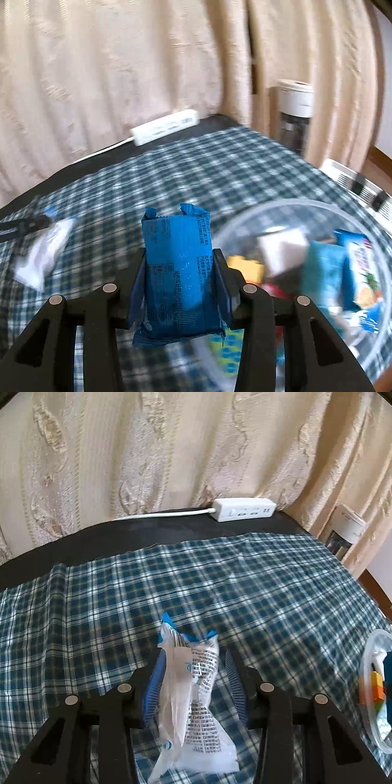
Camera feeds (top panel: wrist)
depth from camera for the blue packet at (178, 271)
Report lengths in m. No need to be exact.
0.09 metres.
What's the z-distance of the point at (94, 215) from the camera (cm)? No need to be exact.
28 centimetres.
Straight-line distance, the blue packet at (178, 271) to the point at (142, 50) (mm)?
477 millimetres.
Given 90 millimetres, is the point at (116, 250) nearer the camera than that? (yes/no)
No.
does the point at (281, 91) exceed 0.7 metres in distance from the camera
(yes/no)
No.
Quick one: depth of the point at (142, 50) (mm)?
335 millimetres.
